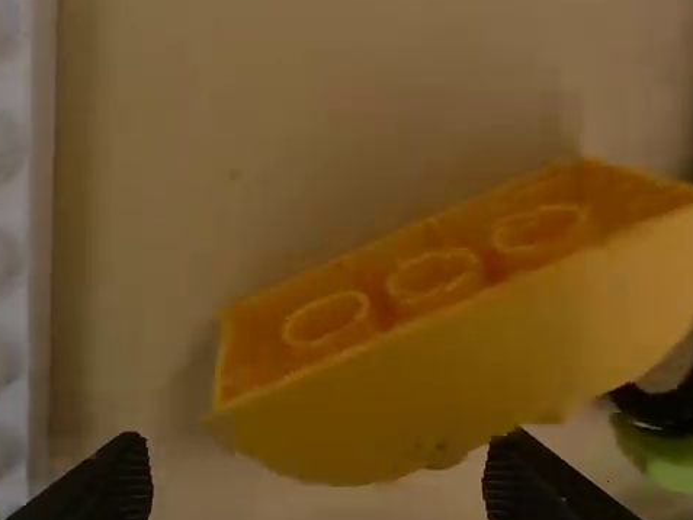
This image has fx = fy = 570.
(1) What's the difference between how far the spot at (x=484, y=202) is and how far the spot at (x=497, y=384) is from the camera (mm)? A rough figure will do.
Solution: 21 mm
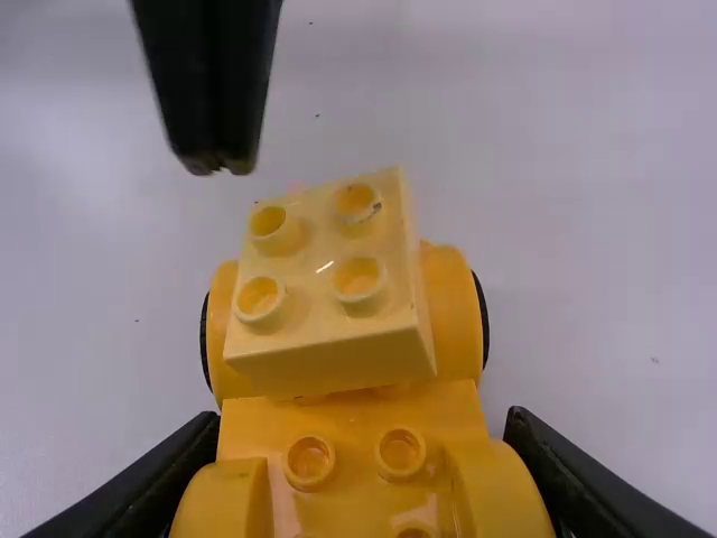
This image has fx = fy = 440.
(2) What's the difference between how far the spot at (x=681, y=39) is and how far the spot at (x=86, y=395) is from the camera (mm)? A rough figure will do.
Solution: 117 mm
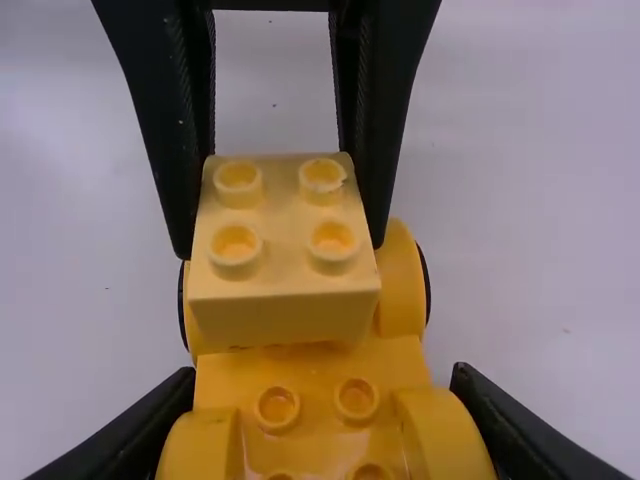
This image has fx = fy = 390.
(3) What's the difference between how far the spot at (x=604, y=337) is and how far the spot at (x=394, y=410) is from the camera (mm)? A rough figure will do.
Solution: 33 mm
